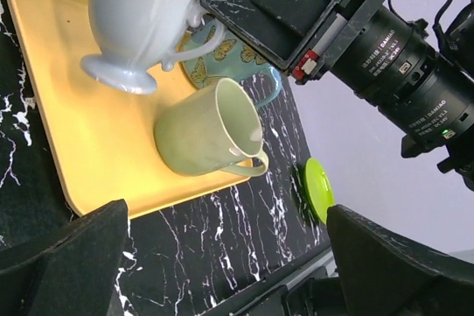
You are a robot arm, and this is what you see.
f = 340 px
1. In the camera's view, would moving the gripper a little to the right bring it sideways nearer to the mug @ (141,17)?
No
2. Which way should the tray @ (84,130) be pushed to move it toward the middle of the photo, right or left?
Right
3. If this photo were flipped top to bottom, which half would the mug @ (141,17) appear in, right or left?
Left
